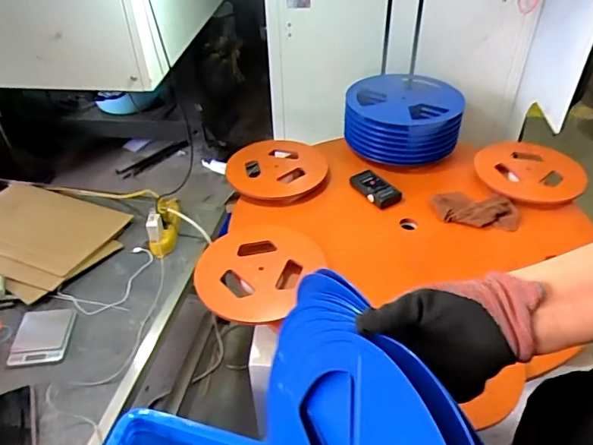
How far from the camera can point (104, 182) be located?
2216 millimetres

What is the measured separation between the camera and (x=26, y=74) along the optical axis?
3.514ft

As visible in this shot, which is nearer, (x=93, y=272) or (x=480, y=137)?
(x=93, y=272)

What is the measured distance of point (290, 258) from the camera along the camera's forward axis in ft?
3.398

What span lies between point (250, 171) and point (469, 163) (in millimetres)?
598

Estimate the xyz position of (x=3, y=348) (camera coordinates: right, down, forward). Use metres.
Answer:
(-0.603, 0.260, 0.974)

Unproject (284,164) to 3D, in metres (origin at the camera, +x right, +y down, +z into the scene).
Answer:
(-0.032, -0.160, 1.303)

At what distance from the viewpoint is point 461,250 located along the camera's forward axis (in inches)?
43.81

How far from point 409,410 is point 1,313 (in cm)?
101.5

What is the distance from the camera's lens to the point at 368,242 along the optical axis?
1114 millimetres

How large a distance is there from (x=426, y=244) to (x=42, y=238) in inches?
36.71

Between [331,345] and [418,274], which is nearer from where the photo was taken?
[331,345]

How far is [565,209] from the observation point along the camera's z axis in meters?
1.154

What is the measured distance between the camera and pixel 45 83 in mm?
1088

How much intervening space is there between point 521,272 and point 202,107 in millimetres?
2023

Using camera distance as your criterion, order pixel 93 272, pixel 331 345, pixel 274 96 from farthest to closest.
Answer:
pixel 274 96
pixel 93 272
pixel 331 345

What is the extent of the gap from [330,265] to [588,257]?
73.2cm

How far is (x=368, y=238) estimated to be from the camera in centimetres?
112.0

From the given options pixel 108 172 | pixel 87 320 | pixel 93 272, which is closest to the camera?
pixel 87 320

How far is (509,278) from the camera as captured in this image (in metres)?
0.362

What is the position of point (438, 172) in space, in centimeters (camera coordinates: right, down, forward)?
(39.2, -13.7, 130.3)

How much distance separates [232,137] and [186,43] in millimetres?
622

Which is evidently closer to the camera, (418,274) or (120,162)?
(418,274)
